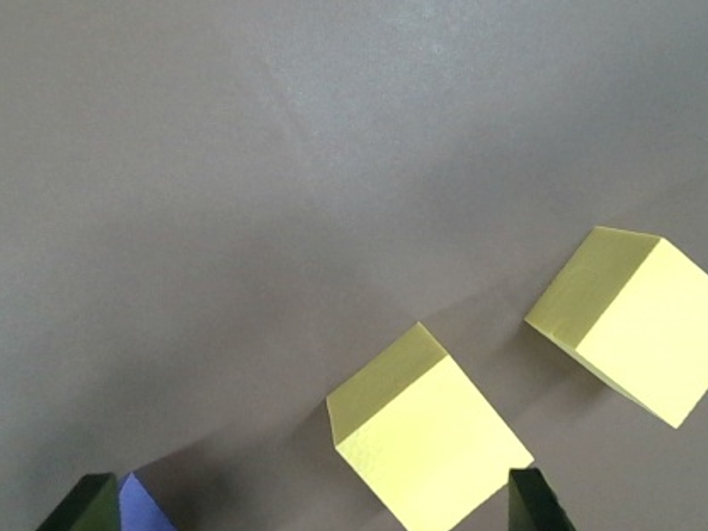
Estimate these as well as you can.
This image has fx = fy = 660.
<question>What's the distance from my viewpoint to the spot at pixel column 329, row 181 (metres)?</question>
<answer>about 0.314 metres</answer>
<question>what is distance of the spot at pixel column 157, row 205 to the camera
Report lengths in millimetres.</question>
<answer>about 307 millimetres</answer>
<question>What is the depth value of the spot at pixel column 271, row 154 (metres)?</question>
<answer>about 0.309 metres</answer>
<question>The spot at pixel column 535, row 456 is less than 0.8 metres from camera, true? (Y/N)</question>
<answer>Y</answer>
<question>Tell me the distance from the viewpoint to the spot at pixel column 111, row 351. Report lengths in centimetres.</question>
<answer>about 31.5 centimetres</answer>
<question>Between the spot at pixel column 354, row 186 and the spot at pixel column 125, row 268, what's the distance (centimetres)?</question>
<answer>about 11.5 centimetres</answer>
